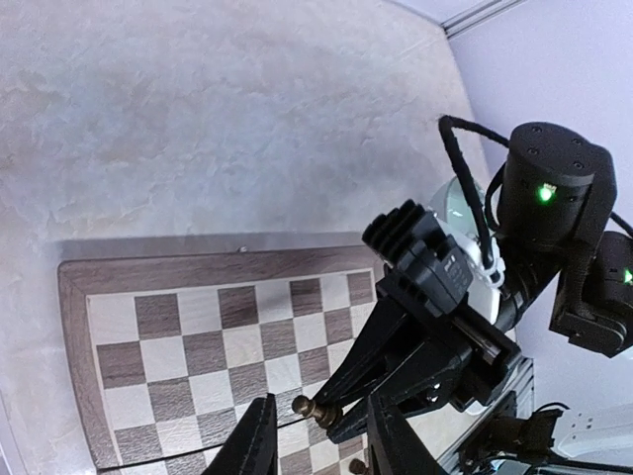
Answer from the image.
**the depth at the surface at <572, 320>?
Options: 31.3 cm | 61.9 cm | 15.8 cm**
15.8 cm

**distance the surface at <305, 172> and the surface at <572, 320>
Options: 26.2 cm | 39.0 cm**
26.2 cm

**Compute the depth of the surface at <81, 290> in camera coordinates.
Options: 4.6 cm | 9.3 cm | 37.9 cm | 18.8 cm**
18.8 cm

